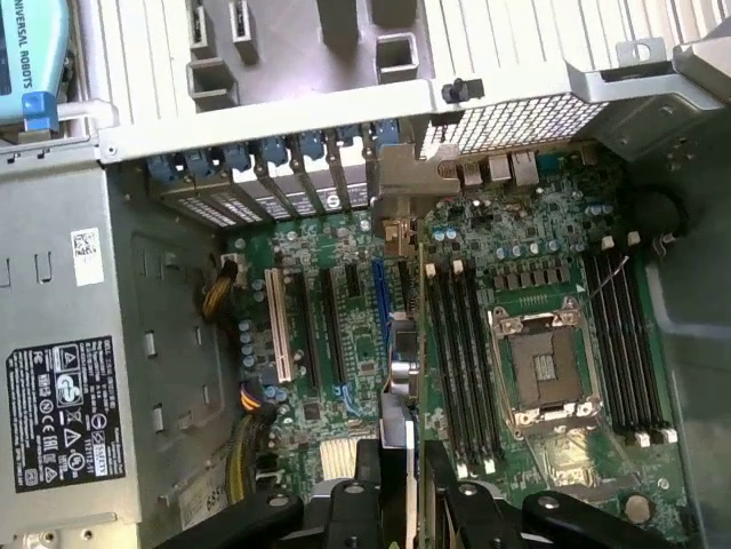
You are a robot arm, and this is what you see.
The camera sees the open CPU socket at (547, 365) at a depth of 0.345 m.
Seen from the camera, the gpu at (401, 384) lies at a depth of 0.150 m.
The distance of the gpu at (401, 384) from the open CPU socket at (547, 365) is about 0.236 m.
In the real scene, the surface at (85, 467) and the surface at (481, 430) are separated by 0.256 m, point to point.
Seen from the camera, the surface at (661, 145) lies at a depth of 0.276 m.
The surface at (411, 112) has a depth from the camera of 0.208 m.
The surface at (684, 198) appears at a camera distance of 0.300 m.
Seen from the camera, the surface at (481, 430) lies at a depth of 0.338 m.
